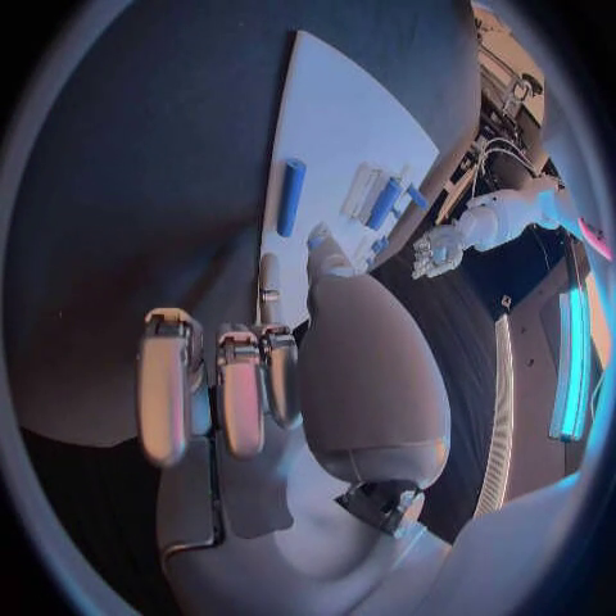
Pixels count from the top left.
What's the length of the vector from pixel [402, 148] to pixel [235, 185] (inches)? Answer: 8.5 in
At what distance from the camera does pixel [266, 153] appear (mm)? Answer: 96 mm
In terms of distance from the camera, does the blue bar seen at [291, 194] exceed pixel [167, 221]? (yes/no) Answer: Yes
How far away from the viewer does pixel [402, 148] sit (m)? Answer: 0.172 m
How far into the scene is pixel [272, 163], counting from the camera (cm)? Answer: 10.3 cm
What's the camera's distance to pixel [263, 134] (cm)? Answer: 8.6 cm
